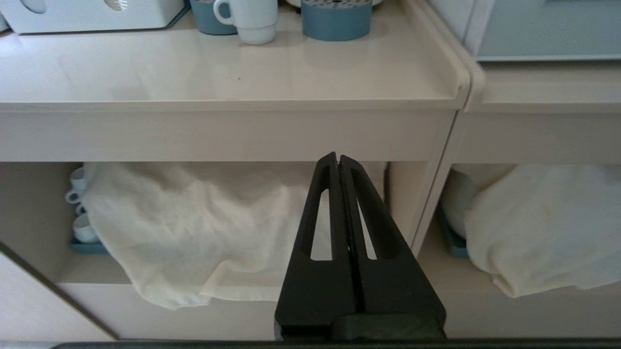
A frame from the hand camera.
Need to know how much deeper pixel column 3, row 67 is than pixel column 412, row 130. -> about 0.062 m
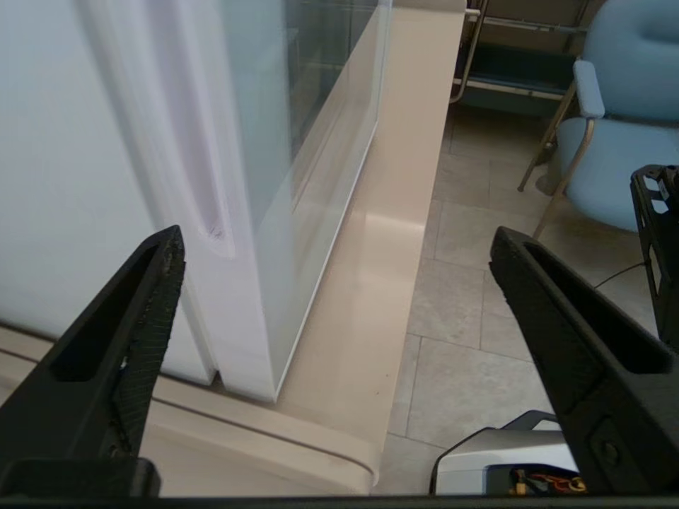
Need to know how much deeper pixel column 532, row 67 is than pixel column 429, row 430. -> about 0.809 m
